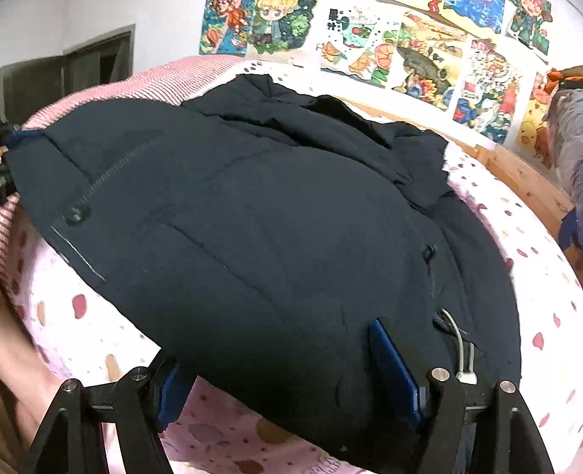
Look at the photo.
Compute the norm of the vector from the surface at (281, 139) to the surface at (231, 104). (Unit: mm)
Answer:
Best guess: 168 mm.
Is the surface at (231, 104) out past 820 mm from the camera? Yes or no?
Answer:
no
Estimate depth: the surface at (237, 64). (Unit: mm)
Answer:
The camera is 594 mm from the surface at (237, 64).
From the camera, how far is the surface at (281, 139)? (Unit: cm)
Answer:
Its depth is about 31.2 cm.
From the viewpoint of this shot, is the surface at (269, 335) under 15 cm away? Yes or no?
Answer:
yes
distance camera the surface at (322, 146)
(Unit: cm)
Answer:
30.8 cm or so.
